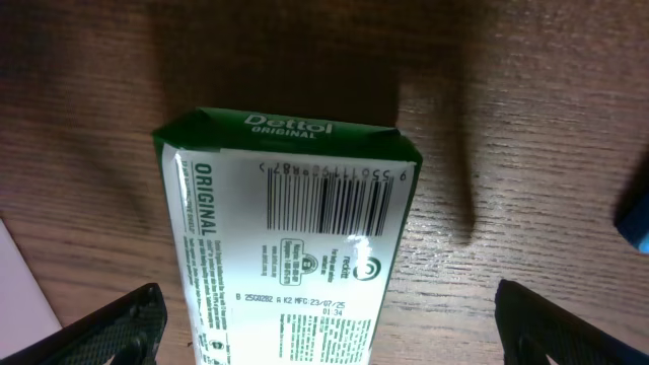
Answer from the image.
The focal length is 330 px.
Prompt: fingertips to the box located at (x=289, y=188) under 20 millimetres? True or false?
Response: false

